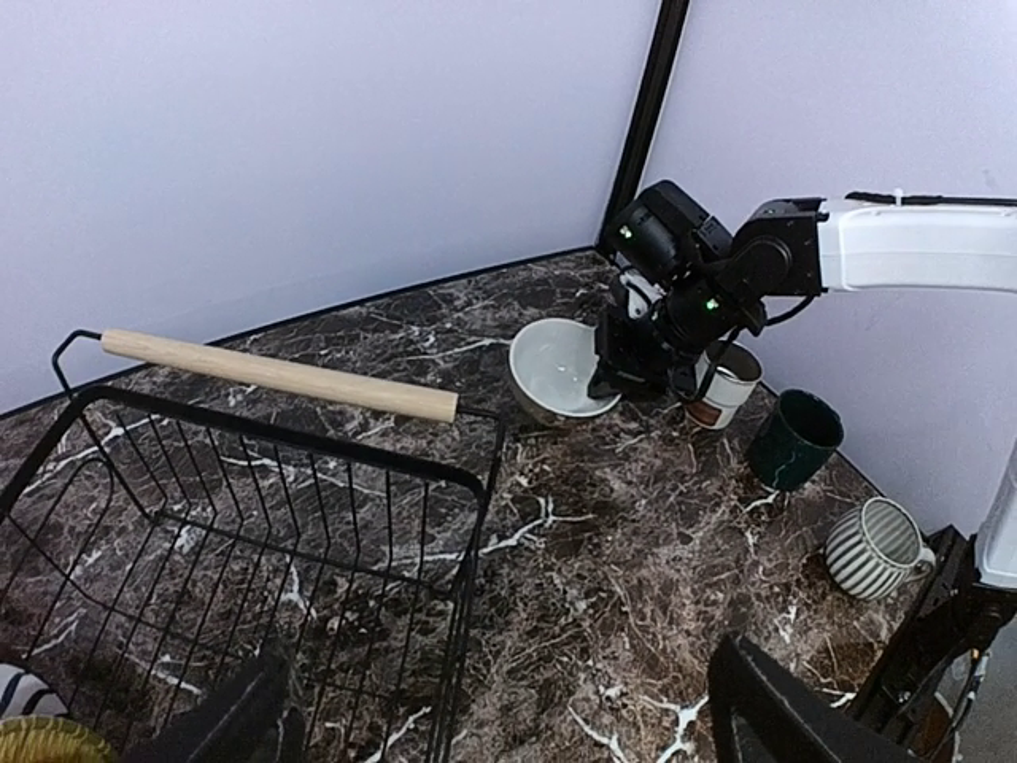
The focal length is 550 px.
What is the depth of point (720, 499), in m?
0.535
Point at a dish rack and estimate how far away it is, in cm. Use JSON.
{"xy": [175, 533], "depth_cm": 41.4}
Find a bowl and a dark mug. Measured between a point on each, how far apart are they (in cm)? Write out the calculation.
Bowl: at (552, 356), depth ≈ 55.8 cm
Dark mug: at (796, 441), depth ≈ 50.2 cm
Offset across the image ≈ 26.7 cm
Depth offset = 55.8 - 50.2 = 5.6 cm
Distance = √(offset across the image² + depth offset²) = √(26.7² + 5.6²) = 27.3 cm
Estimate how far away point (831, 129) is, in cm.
55.6
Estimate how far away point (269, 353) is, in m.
0.596
